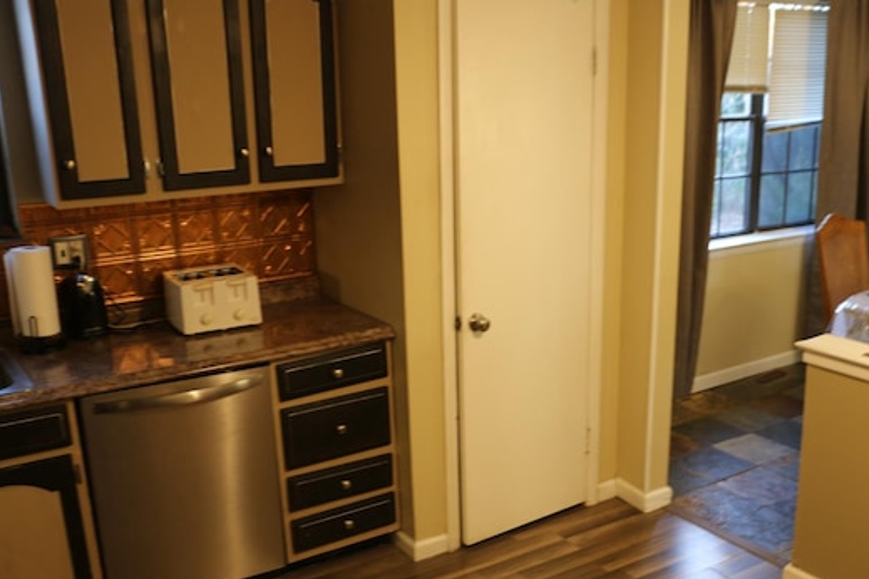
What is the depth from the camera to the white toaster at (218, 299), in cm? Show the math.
Edges: (165, 304), (259, 293)
True span across the line of sight ≈ 33.7 cm
Span in the image = √((259 − 165)² + (304 − 293)²) = 95 px
Focal length ≈ 940 px
Depth = focal length × true span / span in the image = 940 × 33.7 / 95 = 333.5 cm
